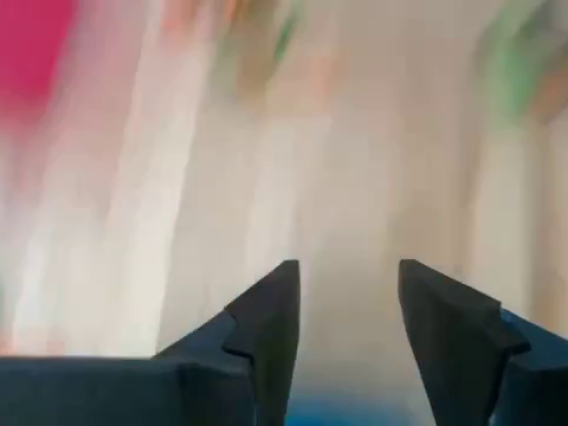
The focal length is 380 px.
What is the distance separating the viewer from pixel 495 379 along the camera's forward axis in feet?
0.19

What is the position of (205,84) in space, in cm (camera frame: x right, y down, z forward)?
(-5.6, -9.2, 28.1)

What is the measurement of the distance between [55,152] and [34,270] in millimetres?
81

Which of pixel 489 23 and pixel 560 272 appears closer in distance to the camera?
pixel 560 272

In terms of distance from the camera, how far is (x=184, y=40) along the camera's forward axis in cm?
28.8

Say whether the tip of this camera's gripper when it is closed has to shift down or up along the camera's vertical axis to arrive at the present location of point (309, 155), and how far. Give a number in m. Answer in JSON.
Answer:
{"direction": "up", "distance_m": 0.060}

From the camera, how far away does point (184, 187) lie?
0.27 m

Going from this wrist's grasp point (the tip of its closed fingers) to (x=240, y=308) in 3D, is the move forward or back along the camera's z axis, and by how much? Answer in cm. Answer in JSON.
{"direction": "back", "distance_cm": 3.3}

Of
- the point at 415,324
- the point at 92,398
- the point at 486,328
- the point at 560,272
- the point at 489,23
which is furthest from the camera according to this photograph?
the point at 489,23

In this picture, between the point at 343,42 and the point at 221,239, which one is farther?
the point at 343,42

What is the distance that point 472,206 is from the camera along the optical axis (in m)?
0.25

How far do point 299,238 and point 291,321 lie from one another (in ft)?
0.55

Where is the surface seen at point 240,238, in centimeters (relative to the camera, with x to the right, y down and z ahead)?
(-2.8, 1.7, 25.8)

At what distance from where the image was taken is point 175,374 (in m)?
0.04

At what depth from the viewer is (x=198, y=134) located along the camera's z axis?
10.77 inches

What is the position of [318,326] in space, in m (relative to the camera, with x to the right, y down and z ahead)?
(0.023, 0.073, 0.244)

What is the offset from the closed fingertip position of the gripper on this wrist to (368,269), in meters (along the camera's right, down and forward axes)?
(0.037, 0.017, 0.141)

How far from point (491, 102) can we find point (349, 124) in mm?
106

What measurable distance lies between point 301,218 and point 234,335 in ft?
0.64

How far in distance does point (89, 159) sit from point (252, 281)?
0.464 feet

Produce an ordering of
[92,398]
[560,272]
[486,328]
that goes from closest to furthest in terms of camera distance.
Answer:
[92,398] → [486,328] → [560,272]

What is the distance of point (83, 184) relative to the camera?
0.27m

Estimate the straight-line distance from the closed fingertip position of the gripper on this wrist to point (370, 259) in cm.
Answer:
14.8

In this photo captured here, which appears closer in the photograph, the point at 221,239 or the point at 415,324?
the point at 415,324

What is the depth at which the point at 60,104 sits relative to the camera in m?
0.28

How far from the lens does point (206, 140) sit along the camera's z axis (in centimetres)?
27.2

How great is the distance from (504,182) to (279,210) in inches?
6.20
